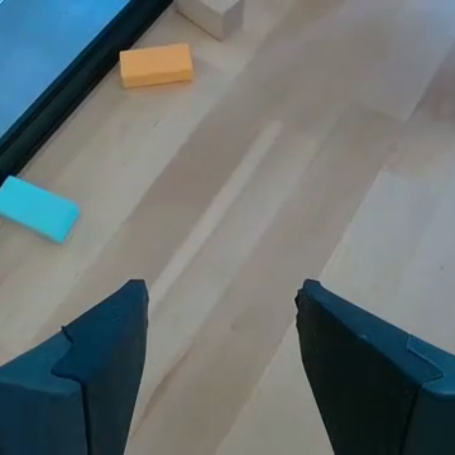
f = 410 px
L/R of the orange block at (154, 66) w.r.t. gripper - left
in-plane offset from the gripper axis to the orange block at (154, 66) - left: 3.6 centimeters, up: 7.0 centimeters
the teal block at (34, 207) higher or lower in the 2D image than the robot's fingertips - higher
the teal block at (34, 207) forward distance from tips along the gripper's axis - 19.7 centimeters
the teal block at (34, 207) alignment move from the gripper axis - left: 12.3 centimeters, down: 3.2 centimeters
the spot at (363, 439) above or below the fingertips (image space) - below
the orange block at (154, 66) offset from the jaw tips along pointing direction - 28.1 centimeters
